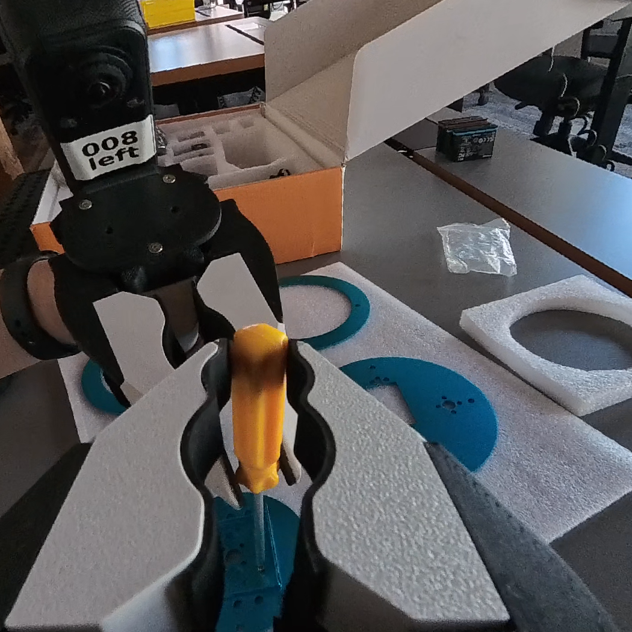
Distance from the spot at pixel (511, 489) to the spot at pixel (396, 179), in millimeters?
509 millimeters
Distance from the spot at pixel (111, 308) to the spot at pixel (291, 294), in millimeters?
265 millimeters
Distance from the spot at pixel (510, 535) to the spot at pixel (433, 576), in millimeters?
16 millimeters
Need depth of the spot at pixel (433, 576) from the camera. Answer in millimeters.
67 millimeters
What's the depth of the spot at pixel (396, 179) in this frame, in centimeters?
69.6 centimeters
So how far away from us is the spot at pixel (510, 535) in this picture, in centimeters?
7.5 centimeters
